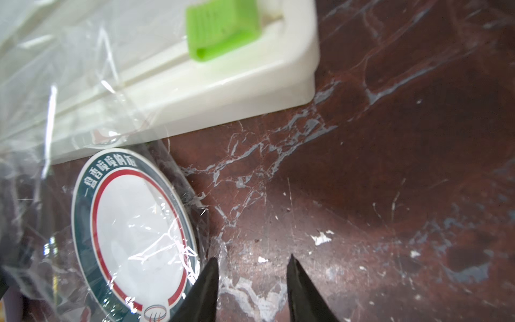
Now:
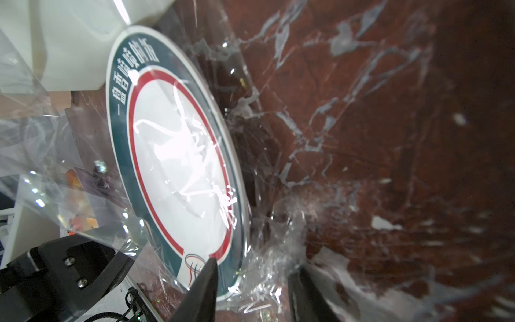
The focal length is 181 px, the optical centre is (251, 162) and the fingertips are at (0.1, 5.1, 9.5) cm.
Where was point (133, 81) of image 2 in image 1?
[107, 173]
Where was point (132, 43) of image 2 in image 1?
[116, 155]
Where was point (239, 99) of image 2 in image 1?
[193, 196]
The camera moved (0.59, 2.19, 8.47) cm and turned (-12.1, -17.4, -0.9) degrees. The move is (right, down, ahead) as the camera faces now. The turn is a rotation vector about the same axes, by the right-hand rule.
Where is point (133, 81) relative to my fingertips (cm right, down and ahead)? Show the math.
Match in image 1: (107, 173)
Lens distortion: small, but non-square pixels can throw off triangulation
Depth ≈ 13.4 cm
Right of the camera ≈ -8.8 cm
Down from the camera ≈ -5.5 cm
From the fingertips = (right, down, depth) - fingertips = (-8.8, -5.5, 13.4) - (0.1, 5.1, 9.5) = (-8.9, -10.6, 3.9) cm
Would closing now pinch that exact spot? no
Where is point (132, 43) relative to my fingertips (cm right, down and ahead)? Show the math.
Match in image 1: (116, 155)
Lens distortion: small, but non-square pixels can throw off triangulation
Depth ≈ 11.2 cm
Right of the camera ≈ -7.4 cm
Down from the camera ≈ -6.9 cm
From the fingertips = (right, down, depth) - fingertips = (-7.4, -6.9, 11.2) - (0.1, 5.1, 9.5) = (-7.5, -12.0, 1.7) cm
Would closing now pinch that exact spot? no
